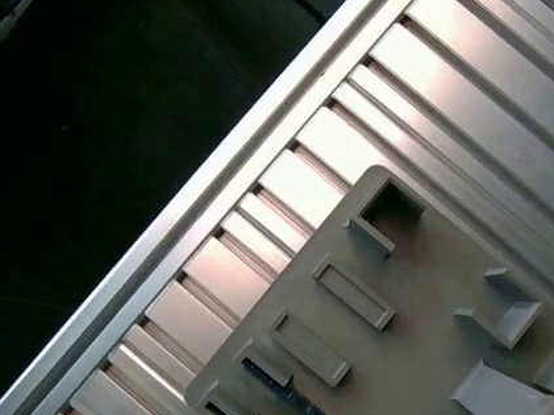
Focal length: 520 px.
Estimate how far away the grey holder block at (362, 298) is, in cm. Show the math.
True size ≈ 5.8 cm
Edge pixels: (320, 264), (389, 321)
Apparent size = √((389 - 320)² + (321 - 264)²) = 89 px
Depth = focal length · true size / apparent size = 520 · 5.8 / 89 = 33.9 cm
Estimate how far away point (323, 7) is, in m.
1.206
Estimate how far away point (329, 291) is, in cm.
35.2
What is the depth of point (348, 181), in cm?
36.3
